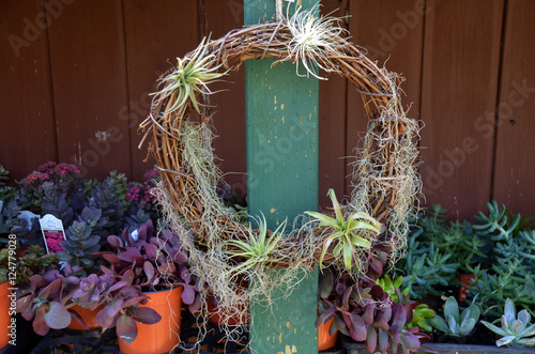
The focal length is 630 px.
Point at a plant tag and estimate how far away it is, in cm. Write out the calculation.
Position in the image: (52, 232)
Endpoints: (48, 214), (56, 251)
Span in the image = sqrt((56 - 48)^2 + (251 - 214)^2) = 38 px
Actual span: about 6.9 cm
Distance from the camera = focal length * actual span / span in the image = 630 * 6.9 / 38 = 114.4 cm
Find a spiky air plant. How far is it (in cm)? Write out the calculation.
Position in the image: (189, 79)
Endpoints: (164, 113), (212, 54)
Span in the image = sqrt((212 - 164)^2 + (113 - 54)^2) = 76 px
Actual span: about 10.9 cm
Distance from the camera = focal length * actual span / span in the image = 630 * 10.9 / 76 = 90.4 cm
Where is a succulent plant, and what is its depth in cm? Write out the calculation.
Position in the image: (456, 319)
Endpoints: (430, 323), (478, 316)
Span in the image = sqrt((478 - 430)^2 + (323 - 316)^2) = 49 px
Actual span: about 9.0 cm
Distance from the camera = focal length * actual span / span in the image = 630 * 9.0 / 49 = 115.7 cm
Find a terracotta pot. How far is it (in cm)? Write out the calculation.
Position in the image: (86, 318)
Endpoints: (67, 326), (102, 308)
Span in the image = sqrt((102 - 67)^2 + (326 - 308)^2) = 39 px
Actual span: about 6.6 cm
Distance from the camera = focal length * actual span / span in the image = 630 * 6.6 / 39 = 106.6 cm
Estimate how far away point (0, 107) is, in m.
1.566
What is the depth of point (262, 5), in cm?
96.8
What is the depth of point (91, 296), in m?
1.004
